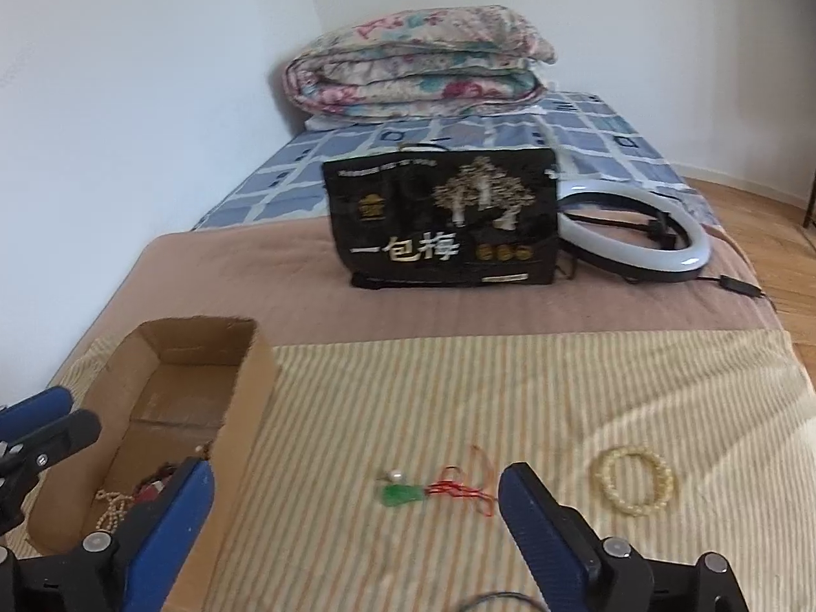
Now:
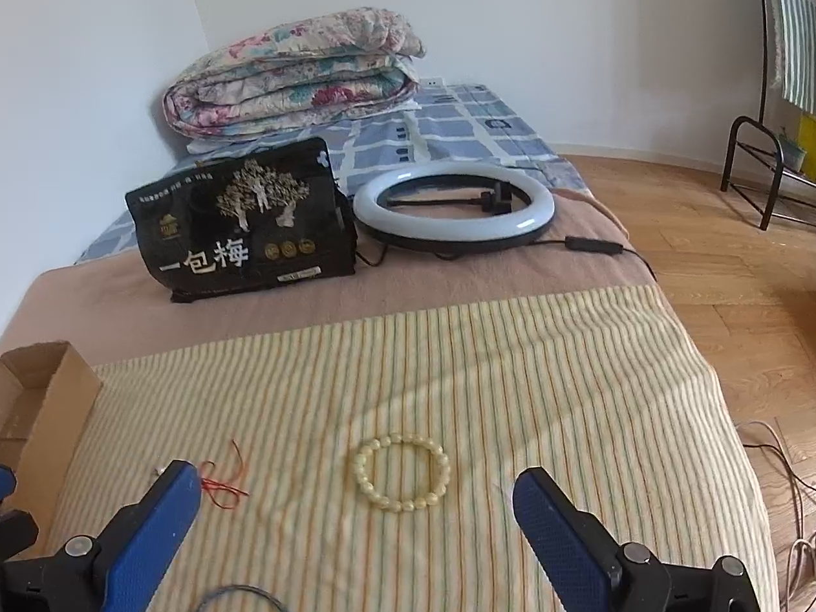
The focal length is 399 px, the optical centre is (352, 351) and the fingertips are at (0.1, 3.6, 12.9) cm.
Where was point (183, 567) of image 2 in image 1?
[432, 579]
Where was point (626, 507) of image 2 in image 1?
[776, 517]
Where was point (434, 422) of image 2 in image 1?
[654, 437]
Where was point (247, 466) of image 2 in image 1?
[496, 472]
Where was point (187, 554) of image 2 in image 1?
[437, 565]
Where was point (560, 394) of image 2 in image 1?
[736, 420]
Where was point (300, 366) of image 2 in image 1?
[531, 374]
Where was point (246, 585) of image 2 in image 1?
[507, 592]
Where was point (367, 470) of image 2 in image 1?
[610, 478]
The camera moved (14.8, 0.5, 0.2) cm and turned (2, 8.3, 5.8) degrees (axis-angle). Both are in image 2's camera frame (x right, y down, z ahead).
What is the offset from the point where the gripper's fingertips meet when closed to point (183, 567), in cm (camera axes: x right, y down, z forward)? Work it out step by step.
Same point in image 1: (432, 579)
Lens distortion: too large to triangulate
Estimated depth ≈ 22.1 cm
Right of the camera ≈ -11.4 cm
Down from the camera ≈ 14.5 cm
Offset = (right, down, depth) - fingertips = (-11.4, 14.5, 22.1) - (0.1, 3.6, 12.9) = (-11.5, 10.9, 9.2) cm
Is that point where the fingertips would close? no
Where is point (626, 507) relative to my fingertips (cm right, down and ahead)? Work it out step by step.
Same point in image 1: (776, 517)
Lens distortion: too large to triangulate
Estimated depth ≈ 19.1 cm
Right of the camera ≈ 17.0 cm
Down from the camera ≈ 9.7 cm
Offset = (right, down, depth) - fingertips = (17.0, 9.7, 19.1) - (0.1, 3.6, 12.9) = (16.9, 6.1, 6.2) cm
Is that point where the fingertips would close? no
